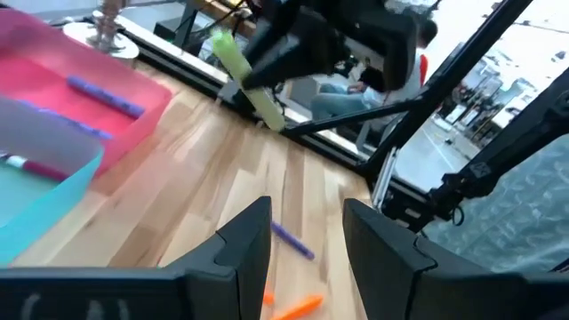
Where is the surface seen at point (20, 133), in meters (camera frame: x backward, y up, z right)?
(-0.306, 0.031, -0.285)

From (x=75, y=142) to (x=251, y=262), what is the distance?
12.88 inches

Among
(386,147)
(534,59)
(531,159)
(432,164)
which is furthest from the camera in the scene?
(534,59)

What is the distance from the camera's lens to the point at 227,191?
453 millimetres

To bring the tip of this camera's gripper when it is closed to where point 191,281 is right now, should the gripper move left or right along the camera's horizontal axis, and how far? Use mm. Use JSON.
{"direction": "left", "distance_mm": 21}

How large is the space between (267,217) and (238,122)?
0.577m

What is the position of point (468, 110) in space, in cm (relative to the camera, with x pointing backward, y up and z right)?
(-473.7, 85.8, 301.3)

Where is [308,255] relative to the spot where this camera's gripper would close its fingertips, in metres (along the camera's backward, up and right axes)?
(-0.324, -0.121, 0.024)

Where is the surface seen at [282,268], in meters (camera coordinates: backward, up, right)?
(-0.393, -0.144, -0.006)

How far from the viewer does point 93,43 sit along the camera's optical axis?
20.36 inches

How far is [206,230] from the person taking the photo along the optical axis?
14.81 inches

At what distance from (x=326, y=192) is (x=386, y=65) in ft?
1.378

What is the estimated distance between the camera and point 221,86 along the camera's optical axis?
27.31 inches

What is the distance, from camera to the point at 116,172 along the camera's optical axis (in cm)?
37.5

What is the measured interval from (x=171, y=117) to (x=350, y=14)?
0.411 m

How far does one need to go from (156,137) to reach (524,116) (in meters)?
2.573

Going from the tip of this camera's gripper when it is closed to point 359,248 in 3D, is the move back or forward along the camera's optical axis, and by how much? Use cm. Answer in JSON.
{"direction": "back", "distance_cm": 2.1}

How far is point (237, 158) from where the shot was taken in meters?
0.537

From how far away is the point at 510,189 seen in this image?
199.8 centimetres

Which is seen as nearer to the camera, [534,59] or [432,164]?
[432,164]

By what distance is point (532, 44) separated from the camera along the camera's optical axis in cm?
421.9

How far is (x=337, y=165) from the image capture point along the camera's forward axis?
72.9 cm

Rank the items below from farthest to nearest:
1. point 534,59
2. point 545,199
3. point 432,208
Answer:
point 534,59
point 545,199
point 432,208

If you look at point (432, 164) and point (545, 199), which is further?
point (432, 164)

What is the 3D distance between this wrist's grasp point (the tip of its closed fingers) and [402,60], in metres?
0.149

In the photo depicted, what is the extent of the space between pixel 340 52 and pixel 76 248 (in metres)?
0.311

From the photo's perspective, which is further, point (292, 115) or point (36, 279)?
point (292, 115)
